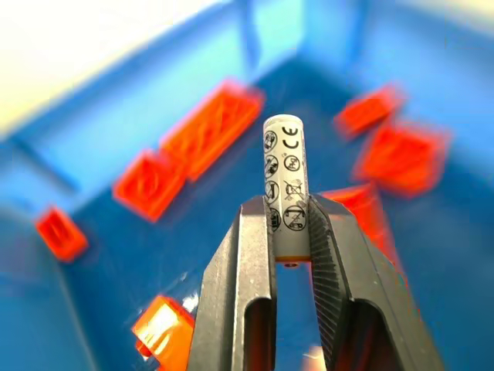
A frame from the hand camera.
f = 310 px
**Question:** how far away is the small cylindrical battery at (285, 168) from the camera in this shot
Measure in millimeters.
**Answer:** 103 mm

